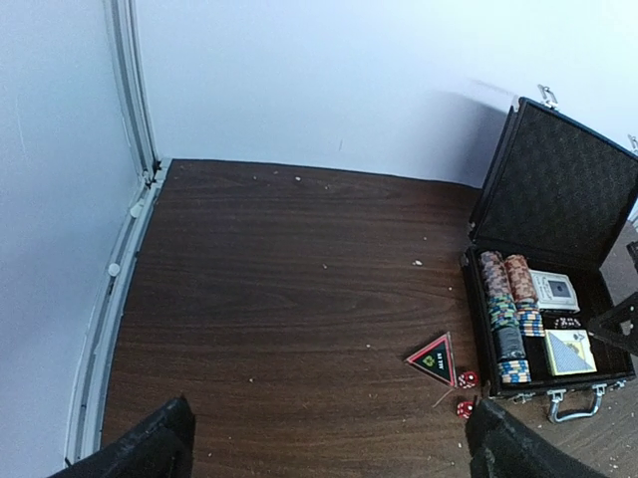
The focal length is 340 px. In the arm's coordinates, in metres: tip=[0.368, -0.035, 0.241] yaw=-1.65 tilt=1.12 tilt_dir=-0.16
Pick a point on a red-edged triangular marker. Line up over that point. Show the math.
Red-edged triangular marker: pixel (433, 358)
Going straight down, the gripper lands at: (290, 461)
Offset right in the picture: about 0.154 m
Offset up in the picture: about 0.111 m
Picture right, in the arm's axes = (cos(yaw), sin(yaw)) = (cos(-1.65), sin(-1.65)) = (-0.079, -0.997)
Picture up, in the arm's axes = (-sin(yaw), cos(yaw)) = (0.997, -0.079)
Move = offset right * picture right + offset up * picture up = 0.154 * (-0.079, -0.997) + 0.111 * (0.997, -0.079) = (0.099, -0.162) m
New position = tip + move = (0.368, -0.035) + (0.099, -0.162) = (0.467, -0.197) m
Length of the move = sqrt(0.099^2 + (-0.162)^2) = 0.190 m
Lined up to begin with (within 0.02 m)? 0.190 >= 0.02, so no
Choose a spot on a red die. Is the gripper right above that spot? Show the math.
Red die: pixel (464, 408)
Going straight down, the gripper lands at: (290, 461)
Offset right in the picture: about 0.182 m
Offset up in the picture: about 0.049 m
Picture right, in the arm's axes = (cos(yaw), sin(yaw)) = (cos(-1.65), sin(-1.65)) = (-0.079, -0.997)
Picture up, in the arm's axes = (-sin(yaw), cos(yaw)) = (0.997, -0.079)
Move = offset right * picture right + offset up * picture up = 0.182 * (-0.079, -0.997) + 0.049 * (0.997, -0.079) = (0.034, -0.185) m
New position = tip + move = (0.368, -0.035) + (0.034, -0.185) = (0.402, -0.220) m
Length of the move = sqrt(0.034^2 + (-0.185)^2) = 0.188 m
Lined up (within 0.02 m)? 0.188 >= 0.02, so no
